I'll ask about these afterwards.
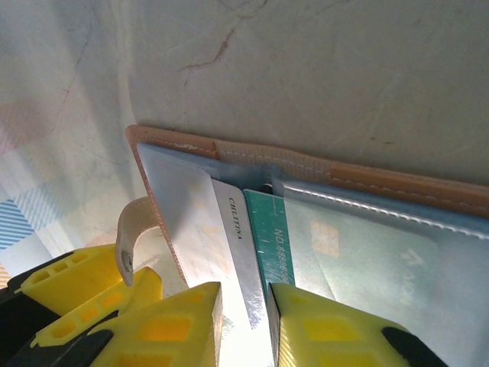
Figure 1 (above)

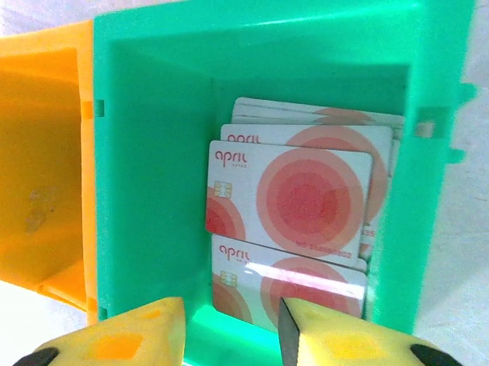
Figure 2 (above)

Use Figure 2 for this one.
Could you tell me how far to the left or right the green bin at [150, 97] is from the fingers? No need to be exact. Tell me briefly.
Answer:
4 centimetres to the left, roughly.
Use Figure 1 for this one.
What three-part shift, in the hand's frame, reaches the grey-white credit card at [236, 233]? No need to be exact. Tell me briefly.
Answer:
Travel 0 centimetres to the left, 1 centimetre up and 2 centimetres forward.
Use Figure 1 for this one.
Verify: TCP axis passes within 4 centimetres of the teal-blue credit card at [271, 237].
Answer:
Yes
